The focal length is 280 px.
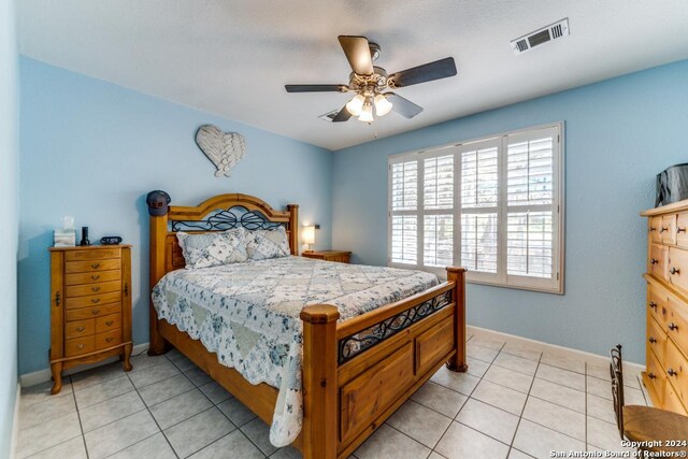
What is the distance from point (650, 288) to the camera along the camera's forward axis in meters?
2.15

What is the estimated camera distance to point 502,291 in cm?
322

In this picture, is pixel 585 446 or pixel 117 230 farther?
pixel 117 230

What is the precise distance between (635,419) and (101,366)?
3.80 m

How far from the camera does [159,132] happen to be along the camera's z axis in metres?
3.08

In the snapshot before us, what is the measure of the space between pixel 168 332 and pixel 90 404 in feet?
2.40

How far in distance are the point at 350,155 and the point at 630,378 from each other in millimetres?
4264

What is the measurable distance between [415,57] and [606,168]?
2099mm

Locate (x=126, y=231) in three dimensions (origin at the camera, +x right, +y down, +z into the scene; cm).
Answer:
(-224, 2, 286)

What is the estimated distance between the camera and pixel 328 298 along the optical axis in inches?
69.5

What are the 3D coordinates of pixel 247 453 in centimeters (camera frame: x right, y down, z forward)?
(-57, 133, 165)

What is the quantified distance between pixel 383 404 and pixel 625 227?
8.89 feet

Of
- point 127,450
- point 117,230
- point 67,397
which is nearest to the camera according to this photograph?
point 127,450

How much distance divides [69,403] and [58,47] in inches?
109

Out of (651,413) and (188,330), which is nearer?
(651,413)

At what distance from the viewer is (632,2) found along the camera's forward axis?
67.0 inches

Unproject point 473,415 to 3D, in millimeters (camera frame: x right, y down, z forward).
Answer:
(918, 1318, 1975)

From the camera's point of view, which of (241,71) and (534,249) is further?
(534,249)

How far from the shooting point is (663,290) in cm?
179

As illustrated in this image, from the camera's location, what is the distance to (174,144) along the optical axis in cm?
320

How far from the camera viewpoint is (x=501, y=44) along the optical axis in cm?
210

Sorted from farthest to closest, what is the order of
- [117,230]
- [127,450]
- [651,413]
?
[117,230], [127,450], [651,413]

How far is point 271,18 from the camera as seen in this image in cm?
187
